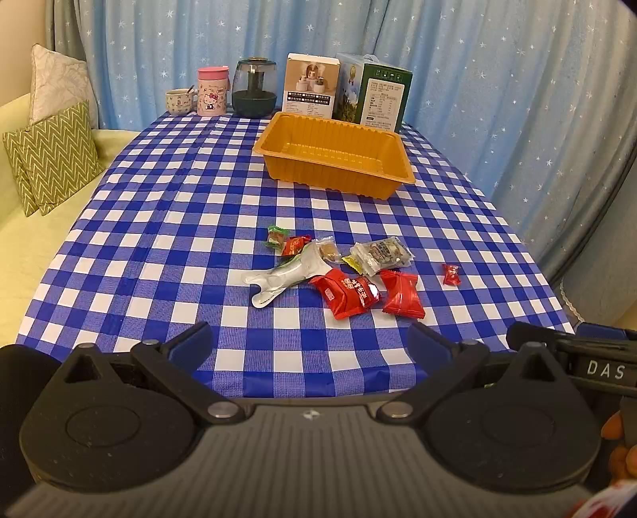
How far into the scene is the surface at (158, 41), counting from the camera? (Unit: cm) Around 83.8 cm.
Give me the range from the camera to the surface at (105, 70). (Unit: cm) Around 92.7 cm.
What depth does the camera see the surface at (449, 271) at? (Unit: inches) Around 14.9 in.
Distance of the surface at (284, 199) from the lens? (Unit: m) Around 0.479 m.
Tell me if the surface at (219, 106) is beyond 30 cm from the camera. Yep.
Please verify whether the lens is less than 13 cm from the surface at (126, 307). Nope.
